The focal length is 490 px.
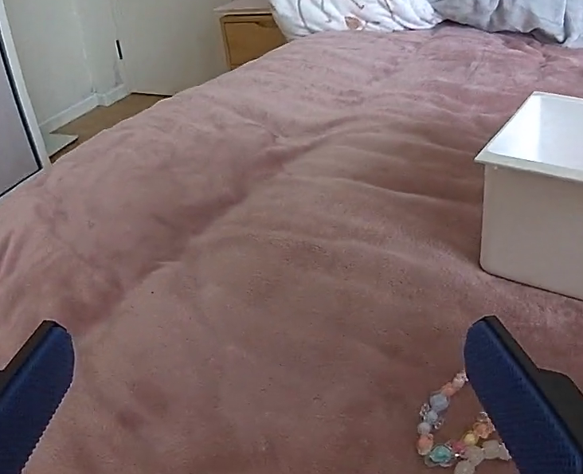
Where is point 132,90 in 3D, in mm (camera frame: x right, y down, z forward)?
(-866, -790, 2484)

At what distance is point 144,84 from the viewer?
7.918 feet

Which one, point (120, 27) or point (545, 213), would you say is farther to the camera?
point (120, 27)

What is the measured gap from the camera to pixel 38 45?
197.8cm

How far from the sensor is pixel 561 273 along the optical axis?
31.2 cm

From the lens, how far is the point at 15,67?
1.381 meters

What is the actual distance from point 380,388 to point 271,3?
88.0 centimetres

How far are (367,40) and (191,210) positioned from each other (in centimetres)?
58.5

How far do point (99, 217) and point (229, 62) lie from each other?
1.298 meters

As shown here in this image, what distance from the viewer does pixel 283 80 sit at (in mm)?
642

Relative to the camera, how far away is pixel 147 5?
82.26 inches

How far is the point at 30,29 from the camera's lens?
189.9 cm

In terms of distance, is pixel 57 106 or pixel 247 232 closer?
pixel 247 232

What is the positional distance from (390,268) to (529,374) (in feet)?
0.858

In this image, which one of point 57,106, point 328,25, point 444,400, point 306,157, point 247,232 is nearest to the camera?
point 444,400

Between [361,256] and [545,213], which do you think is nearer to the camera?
[545,213]

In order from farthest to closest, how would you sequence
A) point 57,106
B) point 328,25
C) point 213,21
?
1. point 57,106
2. point 213,21
3. point 328,25

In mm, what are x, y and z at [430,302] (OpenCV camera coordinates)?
(93, 45, 317)

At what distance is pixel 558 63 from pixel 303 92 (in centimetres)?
49.3

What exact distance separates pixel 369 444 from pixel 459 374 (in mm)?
68

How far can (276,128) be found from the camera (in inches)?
21.37

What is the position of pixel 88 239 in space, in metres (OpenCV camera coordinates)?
(-0.162, 0.004, 0.367)

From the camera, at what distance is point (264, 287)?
339 millimetres
